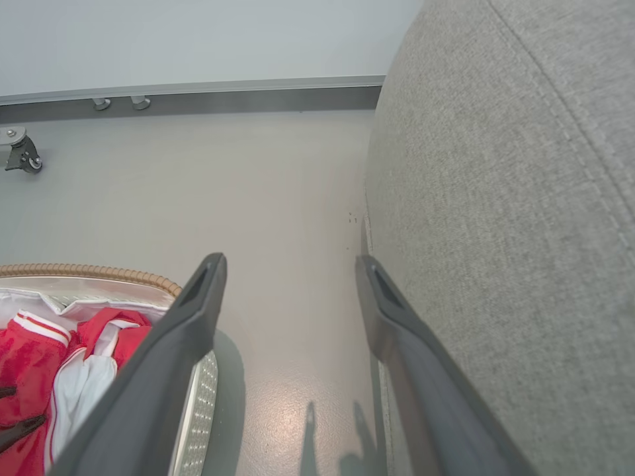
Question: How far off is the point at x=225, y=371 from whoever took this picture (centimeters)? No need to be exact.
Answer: 38 cm

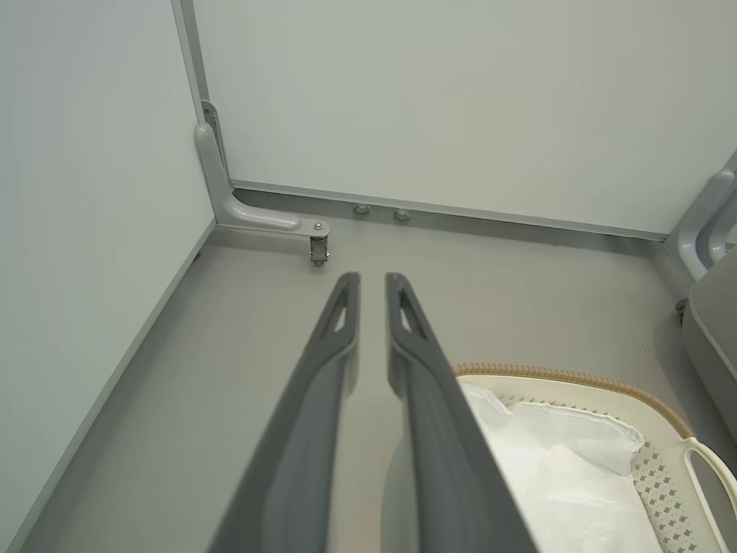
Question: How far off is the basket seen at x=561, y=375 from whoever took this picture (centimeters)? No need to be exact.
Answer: 42 cm

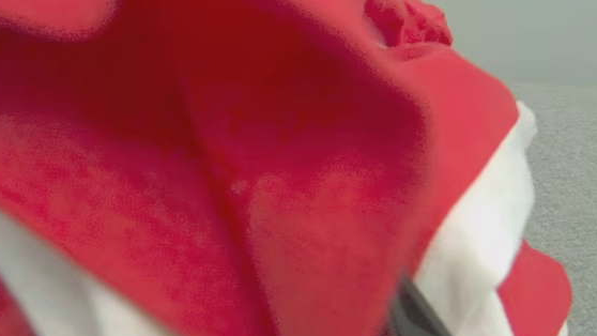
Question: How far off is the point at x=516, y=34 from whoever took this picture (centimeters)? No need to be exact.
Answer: 73 cm

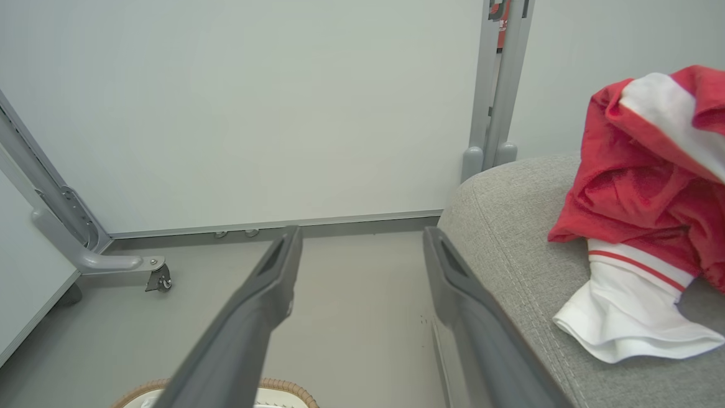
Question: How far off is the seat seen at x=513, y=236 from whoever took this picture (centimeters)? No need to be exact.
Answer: 29 cm

